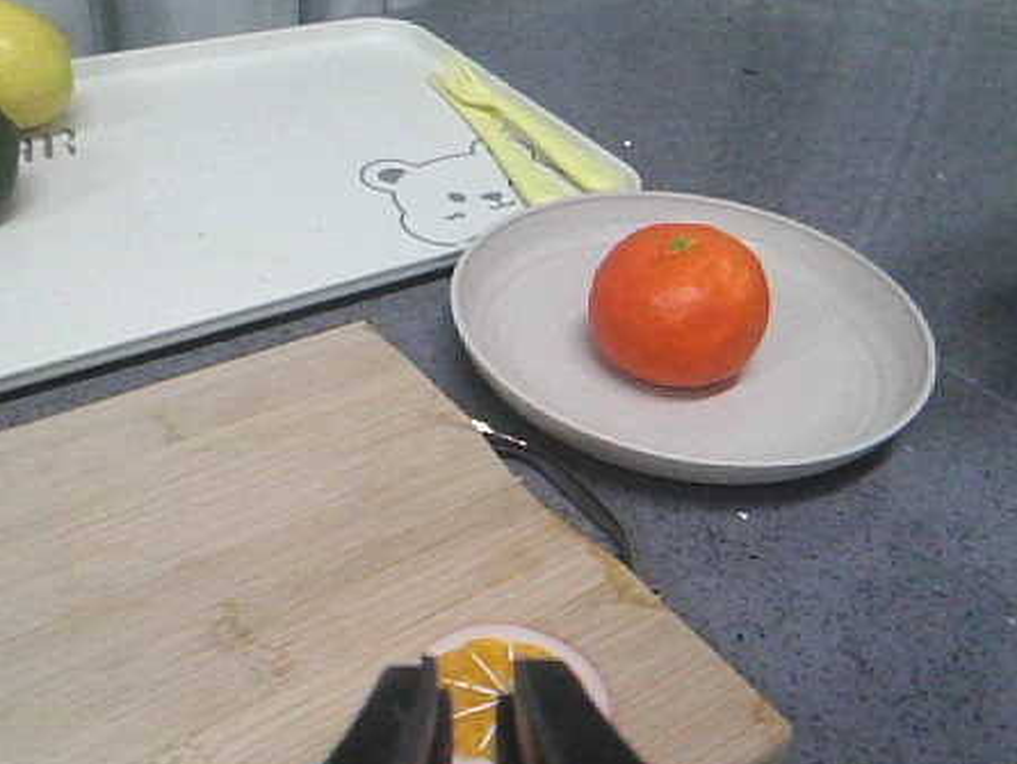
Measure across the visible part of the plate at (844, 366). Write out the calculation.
Real span ~ 19.4 cm
Edge pixels: (452, 290), (930, 385)
Span in the image = sqrt((930 - 452)**2 + (385 - 290)**2) = 487 px
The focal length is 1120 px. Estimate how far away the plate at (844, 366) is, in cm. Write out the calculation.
Distance = focal length * real span / span in the image = 1120 * 19.4 / 487 = 44.6 cm
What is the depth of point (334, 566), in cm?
35.5
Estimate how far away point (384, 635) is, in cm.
33.6
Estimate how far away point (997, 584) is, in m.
0.40
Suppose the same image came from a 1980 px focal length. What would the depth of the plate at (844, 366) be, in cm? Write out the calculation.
Distance = focal length * real span / span in the image = 1980 * 19.4 / 487 = 78.9 cm
